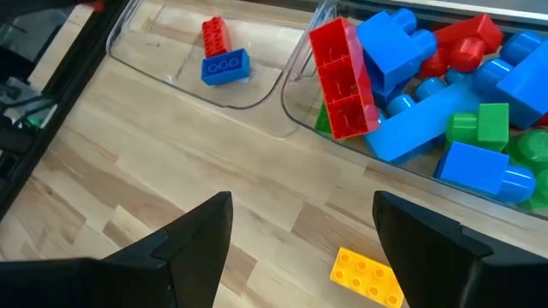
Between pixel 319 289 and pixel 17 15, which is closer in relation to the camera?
pixel 17 15

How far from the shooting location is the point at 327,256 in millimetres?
288

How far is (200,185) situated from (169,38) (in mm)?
274

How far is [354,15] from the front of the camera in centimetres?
35.9

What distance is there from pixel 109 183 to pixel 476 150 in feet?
1.502

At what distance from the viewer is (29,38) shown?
2.411 m

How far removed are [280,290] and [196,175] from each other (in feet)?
0.585

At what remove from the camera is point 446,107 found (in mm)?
253

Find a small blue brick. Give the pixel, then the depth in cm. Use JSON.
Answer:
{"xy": [224, 66], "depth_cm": 37.6}

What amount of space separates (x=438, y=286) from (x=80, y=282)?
0.250ft

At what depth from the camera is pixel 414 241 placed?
79mm

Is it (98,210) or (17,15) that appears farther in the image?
(98,210)

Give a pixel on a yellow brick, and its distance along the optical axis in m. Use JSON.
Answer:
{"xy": [367, 276], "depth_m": 0.254}

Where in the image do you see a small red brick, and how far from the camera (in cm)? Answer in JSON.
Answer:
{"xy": [214, 35], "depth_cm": 40.1}

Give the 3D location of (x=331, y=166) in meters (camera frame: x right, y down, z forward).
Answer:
(0.065, 0.014, 0.314)

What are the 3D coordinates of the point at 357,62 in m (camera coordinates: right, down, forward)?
(0.070, -0.077, 0.232)

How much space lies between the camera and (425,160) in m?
0.279

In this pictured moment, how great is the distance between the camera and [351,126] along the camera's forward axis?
0.235 m

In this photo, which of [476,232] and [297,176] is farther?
[297,176]

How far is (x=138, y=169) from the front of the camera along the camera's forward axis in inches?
16.27
